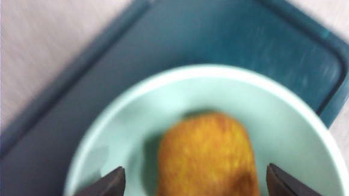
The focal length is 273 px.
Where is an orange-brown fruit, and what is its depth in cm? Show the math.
Location: (207, 182)
Edges: (158, 181), (257, 181)
Size in pixels = 257 - 158 = 99 px
Real size: about 5.1 cm
Distance = focal length * real size / size in pixels = 273 * 5.1 / 99 = 14.1 cm
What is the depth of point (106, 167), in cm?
14.5
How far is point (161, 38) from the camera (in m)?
0.193
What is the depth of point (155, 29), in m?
0.194
